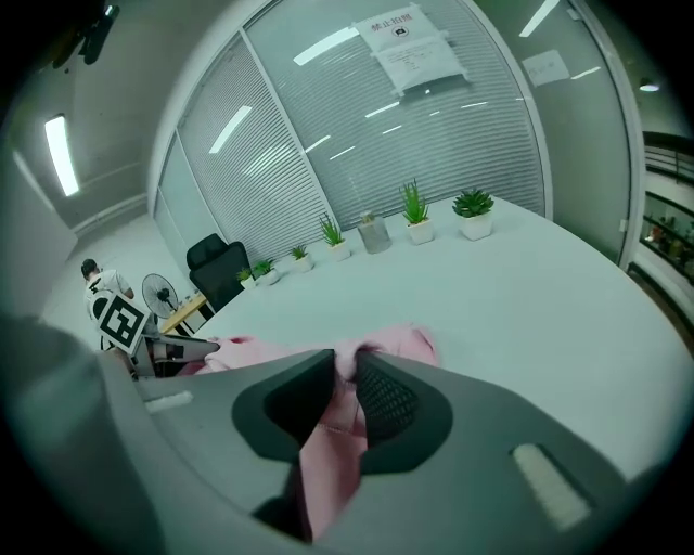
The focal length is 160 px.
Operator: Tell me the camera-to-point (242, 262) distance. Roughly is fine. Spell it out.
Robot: one thousand one hundred seventy-five millimetres
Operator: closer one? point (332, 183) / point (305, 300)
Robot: point (305, 300)
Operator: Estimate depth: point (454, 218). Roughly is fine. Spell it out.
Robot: three hundred seventy-seven millimetres
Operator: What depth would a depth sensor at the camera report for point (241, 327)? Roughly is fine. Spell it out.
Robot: three hundred forty-five millimetres
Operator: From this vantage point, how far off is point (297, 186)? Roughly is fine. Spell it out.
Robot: eight hundred forty-six millimetres
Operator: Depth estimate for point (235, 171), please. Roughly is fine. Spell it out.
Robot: nine hundred four millimetres
